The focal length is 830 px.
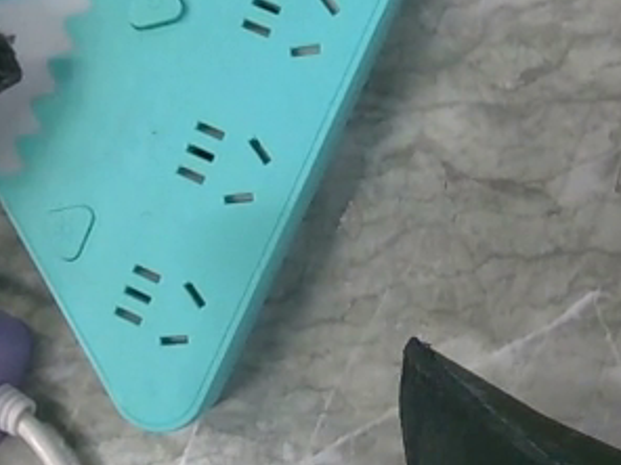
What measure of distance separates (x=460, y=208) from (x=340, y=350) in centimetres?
5.2

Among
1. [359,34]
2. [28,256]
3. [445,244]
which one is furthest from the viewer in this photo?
[28,256]

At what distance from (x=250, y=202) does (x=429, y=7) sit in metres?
0.078

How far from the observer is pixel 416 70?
0.793 ft

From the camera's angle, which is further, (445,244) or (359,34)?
(445,244)

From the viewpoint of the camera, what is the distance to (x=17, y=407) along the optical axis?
0.809 ft

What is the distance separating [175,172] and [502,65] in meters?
0.094

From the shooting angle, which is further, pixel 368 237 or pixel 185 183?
pixel 368 237

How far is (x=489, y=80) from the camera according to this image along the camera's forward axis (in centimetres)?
23.7

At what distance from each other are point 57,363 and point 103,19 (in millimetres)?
112

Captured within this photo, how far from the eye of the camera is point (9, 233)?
0.881 ft

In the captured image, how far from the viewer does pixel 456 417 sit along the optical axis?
0.119 meters

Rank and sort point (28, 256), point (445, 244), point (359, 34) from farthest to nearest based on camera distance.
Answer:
1. point (28, 256)
2. point (445, 244)
3. point (359, 34)

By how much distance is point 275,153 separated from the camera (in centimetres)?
21.6

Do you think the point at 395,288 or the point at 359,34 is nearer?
the point at 359,34

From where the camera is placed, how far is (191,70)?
8.55 inches

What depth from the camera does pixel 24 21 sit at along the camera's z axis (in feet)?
0.721

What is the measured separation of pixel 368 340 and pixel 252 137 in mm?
68

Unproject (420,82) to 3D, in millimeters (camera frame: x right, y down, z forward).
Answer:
(30, -42, 241)

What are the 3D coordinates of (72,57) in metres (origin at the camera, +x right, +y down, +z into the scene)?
(-0.065, -0.048, 0.219)

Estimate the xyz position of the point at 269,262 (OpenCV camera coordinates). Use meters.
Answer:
(-0.011, 0.008, 0.217)

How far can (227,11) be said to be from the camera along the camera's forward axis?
21.7cm

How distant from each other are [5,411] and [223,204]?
10.1 cm
